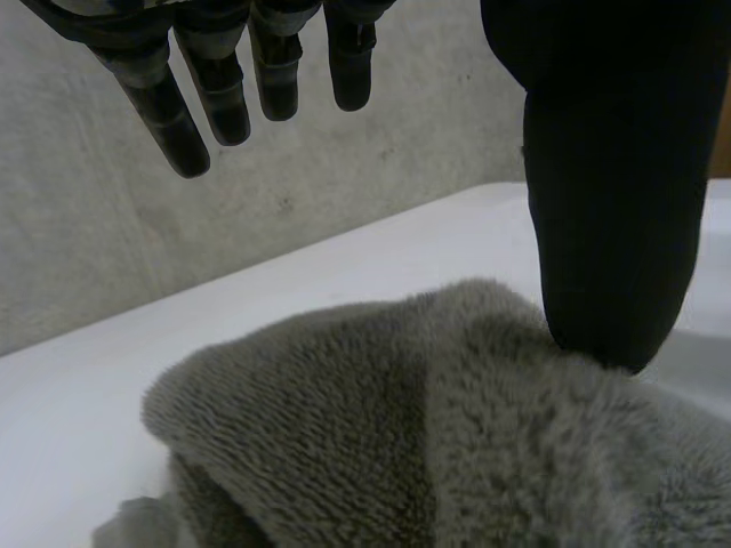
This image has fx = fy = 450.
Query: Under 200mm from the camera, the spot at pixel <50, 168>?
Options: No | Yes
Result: No
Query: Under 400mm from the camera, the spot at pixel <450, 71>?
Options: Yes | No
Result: No
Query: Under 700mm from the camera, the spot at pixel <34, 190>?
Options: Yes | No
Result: Yes
